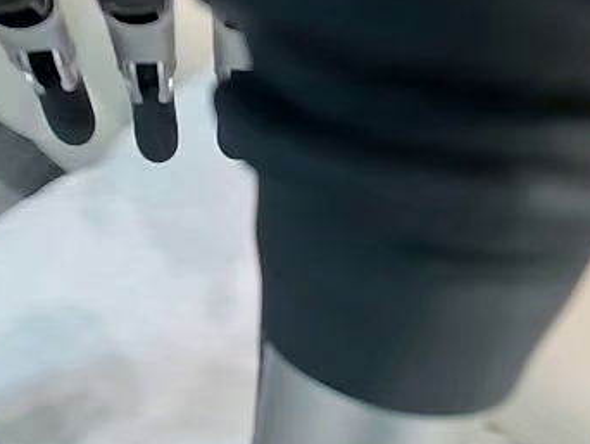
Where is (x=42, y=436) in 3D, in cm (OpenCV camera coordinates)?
(-24.2, 20.5, 47.1)

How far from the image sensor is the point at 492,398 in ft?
0.272

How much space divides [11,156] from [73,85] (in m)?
0.535

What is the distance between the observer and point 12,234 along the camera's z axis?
512 mm

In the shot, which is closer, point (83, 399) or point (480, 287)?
point (480, 287)

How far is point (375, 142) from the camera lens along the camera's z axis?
63 mm

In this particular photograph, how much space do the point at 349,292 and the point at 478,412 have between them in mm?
30

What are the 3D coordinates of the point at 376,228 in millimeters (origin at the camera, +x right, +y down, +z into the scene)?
(9, 1, 66)

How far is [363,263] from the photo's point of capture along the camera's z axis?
0.230 ft

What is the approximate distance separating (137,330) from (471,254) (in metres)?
0.477

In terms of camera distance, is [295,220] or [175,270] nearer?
[295,220]

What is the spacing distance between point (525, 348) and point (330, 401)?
1.13 inches

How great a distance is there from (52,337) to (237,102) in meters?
0.490

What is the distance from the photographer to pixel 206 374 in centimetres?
49.5

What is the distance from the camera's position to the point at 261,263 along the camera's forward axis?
0.087m

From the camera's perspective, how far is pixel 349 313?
0.076 m

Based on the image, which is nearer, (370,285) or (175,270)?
(370,285)

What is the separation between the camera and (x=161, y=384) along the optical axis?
491mm

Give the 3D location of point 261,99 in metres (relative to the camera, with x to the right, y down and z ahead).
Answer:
(-0.004, -0.015, 0.070)

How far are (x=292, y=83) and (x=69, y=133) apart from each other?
0.147m

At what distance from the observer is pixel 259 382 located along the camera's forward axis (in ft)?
0.327
